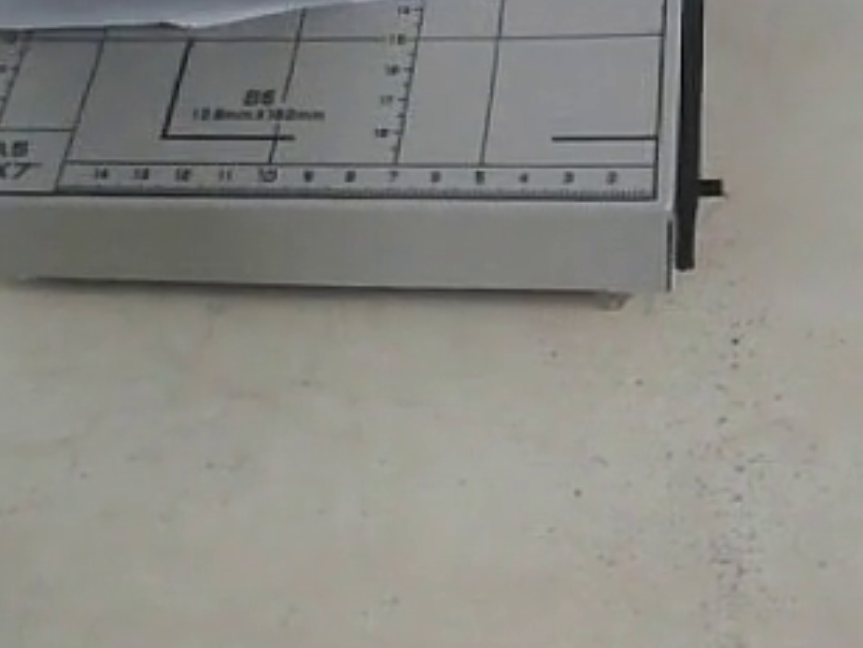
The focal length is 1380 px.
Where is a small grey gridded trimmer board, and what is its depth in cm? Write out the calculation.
Location: (497, 138)
Endpoints: (318, 12), (318, 284)
Size in the image = 284 - 12 = 272 px
Physical size ≈ 6.8 cm
Distance from the camera = focal length × physical size / size in the image = 1380 × 6.8 / 272 = 34.5 cm
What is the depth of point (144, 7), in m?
0.35
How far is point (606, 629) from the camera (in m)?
0.30
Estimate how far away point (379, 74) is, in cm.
33.3
